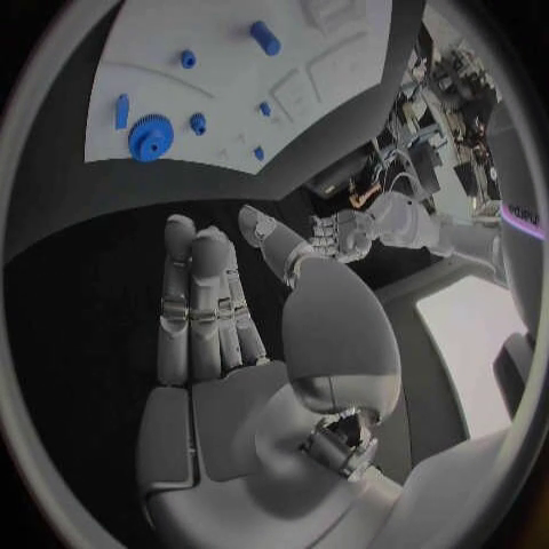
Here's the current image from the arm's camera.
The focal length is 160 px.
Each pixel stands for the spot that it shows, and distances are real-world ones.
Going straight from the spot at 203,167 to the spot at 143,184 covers 0.120 m.
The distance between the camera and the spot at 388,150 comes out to 0.836 m.
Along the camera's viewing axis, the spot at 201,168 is 0.268 m out.
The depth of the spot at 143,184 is 0.198 m.
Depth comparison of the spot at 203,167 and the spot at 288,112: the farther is the spot at 203,167.
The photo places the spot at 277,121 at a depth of 0.246 m.
